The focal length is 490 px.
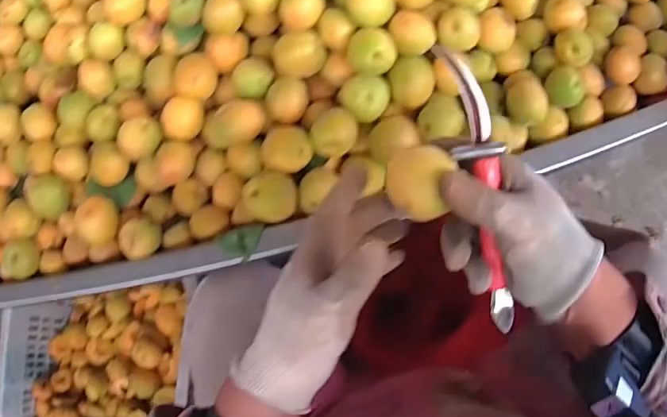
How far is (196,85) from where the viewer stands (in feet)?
1.608

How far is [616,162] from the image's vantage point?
896 mm

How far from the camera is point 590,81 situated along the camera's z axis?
0.466m

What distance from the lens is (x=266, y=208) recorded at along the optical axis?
0.454m

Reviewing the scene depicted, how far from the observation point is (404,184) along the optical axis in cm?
29.6

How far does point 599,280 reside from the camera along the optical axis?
10.84 inches

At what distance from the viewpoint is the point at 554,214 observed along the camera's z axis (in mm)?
276

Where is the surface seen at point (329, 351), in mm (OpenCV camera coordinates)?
(-2, 89, 293)

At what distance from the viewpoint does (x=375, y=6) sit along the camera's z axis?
0.447 m

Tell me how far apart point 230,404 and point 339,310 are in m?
0.095

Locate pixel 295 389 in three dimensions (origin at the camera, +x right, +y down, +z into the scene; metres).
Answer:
(-0.023, 0.114, 0.291)

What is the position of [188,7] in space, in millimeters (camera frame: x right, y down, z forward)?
(-156, -211, 473)

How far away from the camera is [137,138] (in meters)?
0.483

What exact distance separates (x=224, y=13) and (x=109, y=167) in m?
0.207
